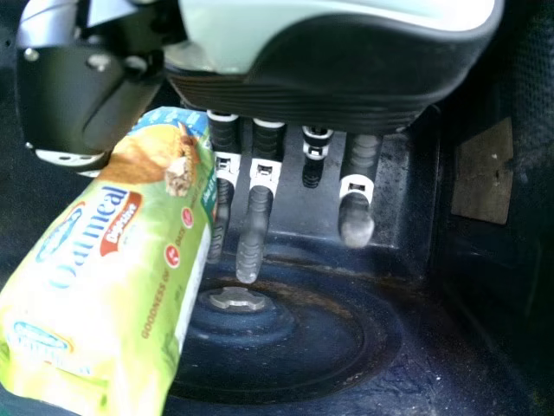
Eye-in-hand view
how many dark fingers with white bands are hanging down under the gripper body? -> There are four.
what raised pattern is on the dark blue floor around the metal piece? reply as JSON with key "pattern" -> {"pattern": "concentric rings"}
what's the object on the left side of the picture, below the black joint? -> It's a green and yellow food package labeled Oatmeal.
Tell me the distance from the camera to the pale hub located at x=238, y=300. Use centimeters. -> 19.3 cm
